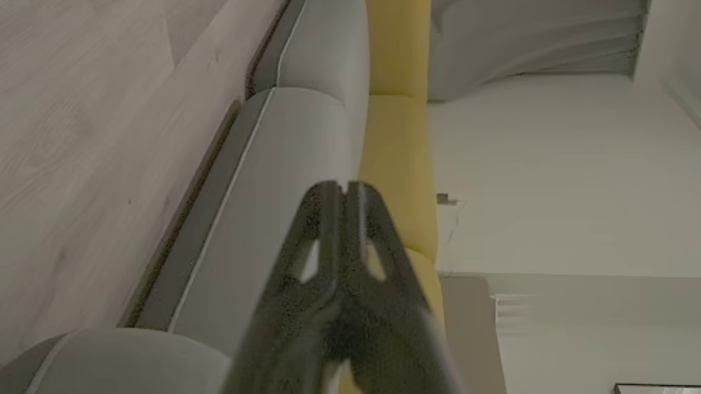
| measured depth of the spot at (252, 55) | 212.9 cm |
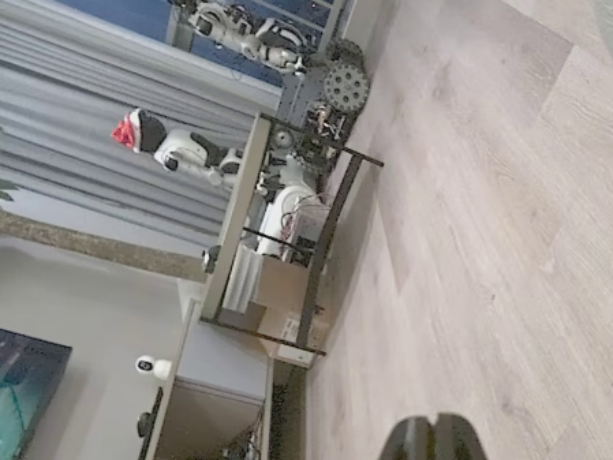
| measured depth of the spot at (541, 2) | 143.6 cm |
